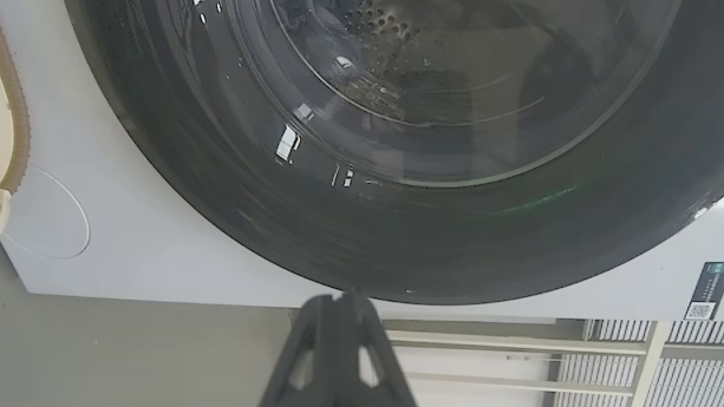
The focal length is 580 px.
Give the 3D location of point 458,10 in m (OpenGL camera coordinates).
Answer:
(0.068, 0.134, -0.399)

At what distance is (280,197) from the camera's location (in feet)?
1.383

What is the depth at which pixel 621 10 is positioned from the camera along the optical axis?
0.365m

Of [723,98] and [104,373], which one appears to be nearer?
[723,98]

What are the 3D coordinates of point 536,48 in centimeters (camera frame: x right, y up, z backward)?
(12.1, 10.7, -39.8)

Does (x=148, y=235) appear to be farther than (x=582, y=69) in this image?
Yes

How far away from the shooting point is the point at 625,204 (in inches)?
15.51

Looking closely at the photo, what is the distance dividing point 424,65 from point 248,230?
178mm

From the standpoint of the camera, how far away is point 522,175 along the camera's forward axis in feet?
1.356

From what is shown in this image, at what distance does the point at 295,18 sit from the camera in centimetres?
41.3

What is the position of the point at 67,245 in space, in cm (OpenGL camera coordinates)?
(-27.4, -4.0, -53.1)

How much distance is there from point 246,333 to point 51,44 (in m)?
0.988

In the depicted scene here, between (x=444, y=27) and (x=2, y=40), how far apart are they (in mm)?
318

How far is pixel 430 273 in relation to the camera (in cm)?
43.6

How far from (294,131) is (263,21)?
3.23 inches

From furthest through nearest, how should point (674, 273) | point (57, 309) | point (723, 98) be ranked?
point (57, 309), point (674, 273), point (723, 98)

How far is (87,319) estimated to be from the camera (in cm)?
72.3

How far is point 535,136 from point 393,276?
0.147 metres

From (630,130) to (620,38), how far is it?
0.060 metres

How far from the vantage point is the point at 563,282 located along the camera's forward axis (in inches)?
16.72

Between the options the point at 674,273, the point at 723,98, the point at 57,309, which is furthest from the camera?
the point at 57,309

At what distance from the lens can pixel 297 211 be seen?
16.77 inches
